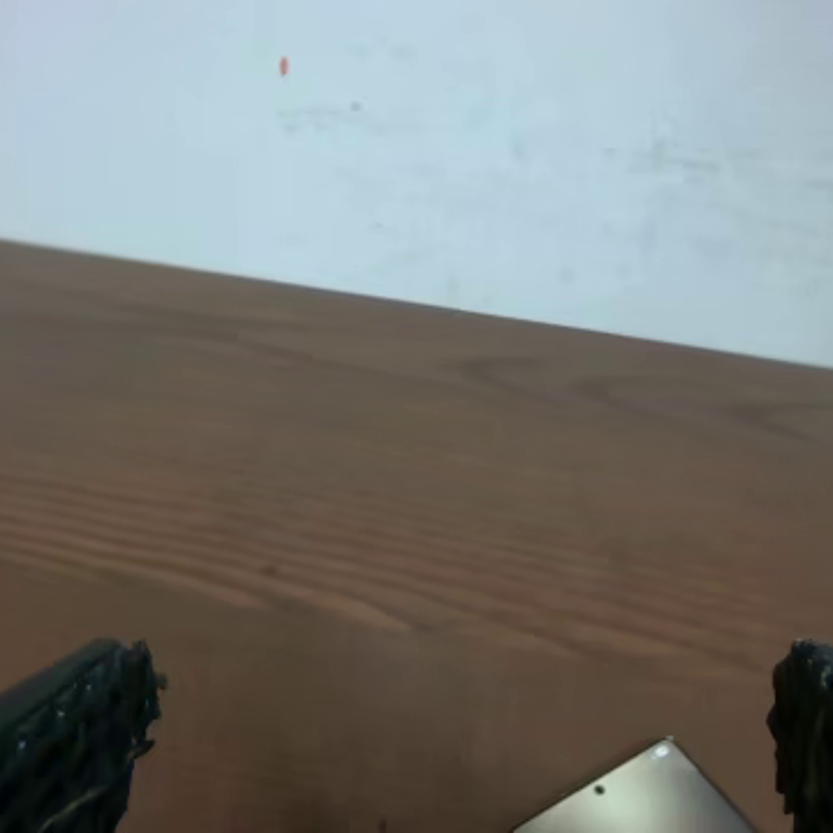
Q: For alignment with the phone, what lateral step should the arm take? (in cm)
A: right 6.5
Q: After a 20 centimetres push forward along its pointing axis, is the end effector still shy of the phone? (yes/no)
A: No.
